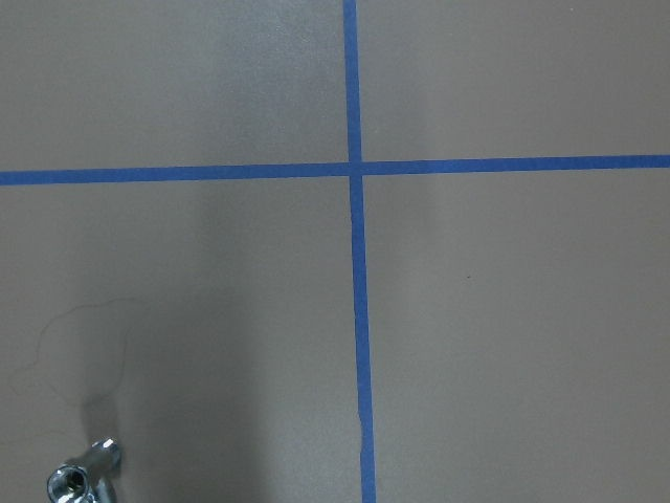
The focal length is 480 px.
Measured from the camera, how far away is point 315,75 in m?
0.362

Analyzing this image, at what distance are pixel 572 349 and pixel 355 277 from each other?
0.172m

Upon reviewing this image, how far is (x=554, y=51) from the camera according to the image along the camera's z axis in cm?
37.5

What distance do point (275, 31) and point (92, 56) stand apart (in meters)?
0.135

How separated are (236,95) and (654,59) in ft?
1.078

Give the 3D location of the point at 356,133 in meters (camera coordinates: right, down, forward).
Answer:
(0.016, -0.087, 0.362)

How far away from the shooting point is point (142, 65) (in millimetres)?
355

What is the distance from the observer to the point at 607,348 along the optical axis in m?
0.364

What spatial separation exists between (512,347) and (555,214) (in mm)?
106

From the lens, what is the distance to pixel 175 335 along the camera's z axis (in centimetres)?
34.5

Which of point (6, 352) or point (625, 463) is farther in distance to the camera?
point (625, 463)

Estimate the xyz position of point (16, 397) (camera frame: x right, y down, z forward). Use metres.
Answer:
(-0.223, 0.103, 0.336)

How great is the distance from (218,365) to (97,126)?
0.635 feet

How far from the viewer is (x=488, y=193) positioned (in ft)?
1.198

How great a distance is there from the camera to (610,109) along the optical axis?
37.5cm

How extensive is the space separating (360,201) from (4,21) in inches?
11.48

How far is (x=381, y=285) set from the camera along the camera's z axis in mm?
356

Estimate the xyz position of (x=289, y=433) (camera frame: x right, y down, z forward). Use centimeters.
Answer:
(-3.3, 13.2, 34.6)

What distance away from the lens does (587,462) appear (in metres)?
0.358

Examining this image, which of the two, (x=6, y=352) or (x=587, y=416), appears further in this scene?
(x=587, y=416)
